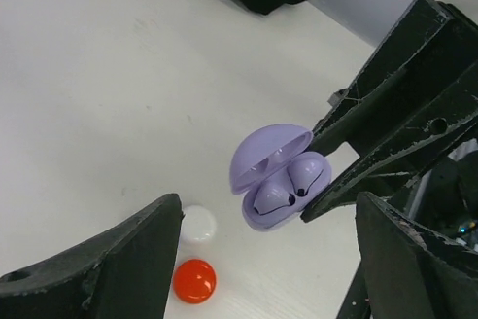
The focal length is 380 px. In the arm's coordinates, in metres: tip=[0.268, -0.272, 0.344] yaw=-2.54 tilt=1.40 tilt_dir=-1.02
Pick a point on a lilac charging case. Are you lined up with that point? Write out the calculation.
Lilac charging case: pixel (262, 159)
Going straight down, the gripper lands at: (246, 223)
Error right in the picture: about 0.001 m
Error up in the picture: about 0.023 m
Picture right, in the arm's axes = (cos(yaw), sin(yaw)) = (cos(-2.54), sin(-2.54)) = (-0.824, -0.566)
Picture up, in the arm's axes = (-sin(yaw), cos(yaw)) = (0.566, -0.824)
Move = error right * picture right + error up * picture up = 0.001 * (-0.824, -0.566) + 0.023 * (0.566, -0.824) = (0.012, -0.020) m
Goal = tip + move = (0.268, -0.272) + (0.012, -0.020) = (0.280, -0.292) m
Distance to move = sqrt(0.012^2 + (-0.020)^2) = 0.023 m
Lined up (within 0.02 m)? 0.023 >= 0.02, so no
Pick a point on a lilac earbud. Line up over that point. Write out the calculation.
Lilac earbud: pixel (303, 171)
Going straight down, the gripper lands at: (246, 223)
Error right in the picture: about 0.024 m
Error up in the picture: about 0.024 m
Picture right, in the arm's axes = (cos(yaw), sin(yaw)) = (cos(-2.54), sin(-2.54)) = (-0.824, -0.566)
Picture up, in the arm's axes = (-sin(yaw), cos(yaw)) = (0.566, -0.824)
Move = error right * picture right + error up * picture up = 0.024 * (-0.824, -0.566) + 0.024 * (0.566, -0.824) = (-0.006, -0.033) m
Goal = tip + move = (0.268, -0.272) + (-0.006, -0.033) = (0.262, -0.305) m
Distance to move = sqrt((-0.006)^2 + (-0.033)^2) = 0.034 m
Lined up to begin with (within 0.02 m)? 0.034 >= 0.02, so no
